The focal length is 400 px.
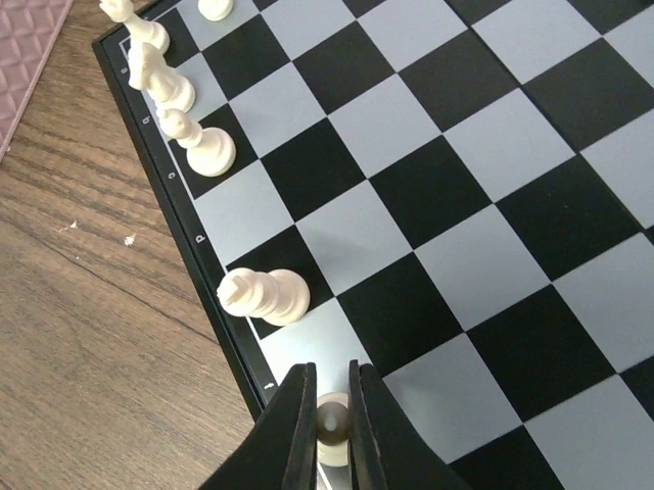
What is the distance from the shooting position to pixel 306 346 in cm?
14.0

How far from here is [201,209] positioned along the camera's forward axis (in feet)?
0.526

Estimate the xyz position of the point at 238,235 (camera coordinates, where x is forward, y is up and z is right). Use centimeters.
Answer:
(15.4, 0.4, -3.3)

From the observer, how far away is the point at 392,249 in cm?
14.0

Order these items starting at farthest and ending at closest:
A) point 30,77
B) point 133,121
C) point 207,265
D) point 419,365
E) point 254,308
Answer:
point 30,77, point 133,121, point 207,265, point 419,365, point 254,308

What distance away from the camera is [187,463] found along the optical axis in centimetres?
15.7

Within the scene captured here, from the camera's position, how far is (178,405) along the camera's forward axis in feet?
0.536

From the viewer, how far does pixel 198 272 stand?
0.509 feet

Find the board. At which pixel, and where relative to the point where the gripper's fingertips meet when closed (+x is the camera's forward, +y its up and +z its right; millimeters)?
(491, 204), offset (41, 48, 55)

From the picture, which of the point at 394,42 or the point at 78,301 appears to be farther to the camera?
the point at 78,301

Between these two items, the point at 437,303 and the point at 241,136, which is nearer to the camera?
the point at 437,303

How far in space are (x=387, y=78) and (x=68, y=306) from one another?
17.5 centimetres

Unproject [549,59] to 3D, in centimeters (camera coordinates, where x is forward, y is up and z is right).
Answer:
(14.2, 6.7, 8.1)

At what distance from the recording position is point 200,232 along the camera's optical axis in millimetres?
158

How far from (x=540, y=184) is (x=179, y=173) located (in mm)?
138

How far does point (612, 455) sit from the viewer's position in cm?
11.4

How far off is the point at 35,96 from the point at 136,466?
7.86 inches

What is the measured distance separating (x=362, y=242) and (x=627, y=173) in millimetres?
89
